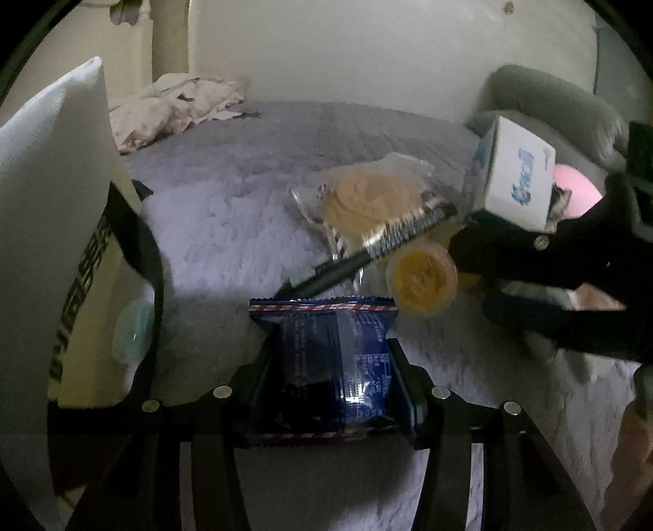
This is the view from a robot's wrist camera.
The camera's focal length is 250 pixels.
When the grey plush cover seen at (229,213) and the spot at pixel (365,314) are compared by distance to the camera, the closer is the spot at pixel (365,314).
Of the spot at pixel (323,326) and the spot at pixel (193,248), nearest the camera position is the spot at pixel (323,326).
The image puts the spot at pixel (499,341) at a depth of 149mm.
Looking at the spot at pixel (398,386) and the spot at pixel (518,137), what sits nearer the lens is the spot at pixel (398,386).
The spot at pixel (189,201) appears at a camera distance of 240mm.
From the grey plush cover seen at (229,213) to the spot at pixel (518,137) it is 269mm.
